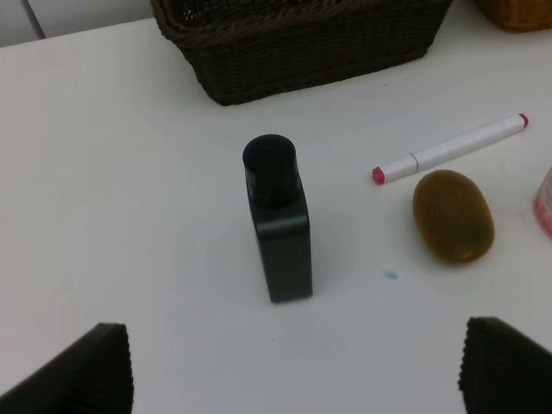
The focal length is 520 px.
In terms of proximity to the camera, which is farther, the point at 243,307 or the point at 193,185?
the point at 193,185

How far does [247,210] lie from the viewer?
0.46m

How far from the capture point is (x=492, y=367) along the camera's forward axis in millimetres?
107

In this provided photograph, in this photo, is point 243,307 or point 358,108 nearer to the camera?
point 243,307

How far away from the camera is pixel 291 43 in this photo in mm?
477

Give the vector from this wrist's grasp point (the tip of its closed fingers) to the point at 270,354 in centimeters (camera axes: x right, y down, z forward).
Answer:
(-1.1, 7.5, 26.0)

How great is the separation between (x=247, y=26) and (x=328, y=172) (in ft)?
0.48

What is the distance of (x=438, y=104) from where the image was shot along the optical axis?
0.52 meters

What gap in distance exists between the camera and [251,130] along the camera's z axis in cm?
51.7

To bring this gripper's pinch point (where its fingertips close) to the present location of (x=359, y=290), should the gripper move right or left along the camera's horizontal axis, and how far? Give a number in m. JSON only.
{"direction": "right", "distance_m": 0.058}

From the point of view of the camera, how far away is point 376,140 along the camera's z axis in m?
0.50

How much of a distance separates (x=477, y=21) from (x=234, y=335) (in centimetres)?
44.6

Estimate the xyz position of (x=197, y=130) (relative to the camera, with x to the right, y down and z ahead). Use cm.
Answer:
(-8.3, -8.0, 52.2)

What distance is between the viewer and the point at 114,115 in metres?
0.54

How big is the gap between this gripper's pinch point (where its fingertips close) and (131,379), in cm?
4.0

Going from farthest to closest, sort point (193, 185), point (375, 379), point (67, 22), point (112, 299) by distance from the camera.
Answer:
1. point (67, 22)
2. point (193, 185)
3. point (112, 299)
4. point (375, 379)

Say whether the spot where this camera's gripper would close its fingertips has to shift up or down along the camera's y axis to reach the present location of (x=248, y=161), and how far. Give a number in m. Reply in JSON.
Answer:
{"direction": "up", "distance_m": 0.059}

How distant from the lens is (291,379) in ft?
1.22

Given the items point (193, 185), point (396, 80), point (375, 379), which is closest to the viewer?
point (375, 379)

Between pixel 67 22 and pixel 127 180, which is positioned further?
pixel 67 22

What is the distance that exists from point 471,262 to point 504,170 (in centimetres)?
10.4

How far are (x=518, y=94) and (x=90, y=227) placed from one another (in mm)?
426

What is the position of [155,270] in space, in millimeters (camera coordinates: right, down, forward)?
(-103, 49, 432)

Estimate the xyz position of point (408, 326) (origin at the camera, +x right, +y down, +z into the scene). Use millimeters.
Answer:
(94, 86, 388)

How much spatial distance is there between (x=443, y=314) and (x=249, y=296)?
14.8 cm

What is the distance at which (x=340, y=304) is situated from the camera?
0.40m

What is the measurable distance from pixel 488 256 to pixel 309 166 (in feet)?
0.57
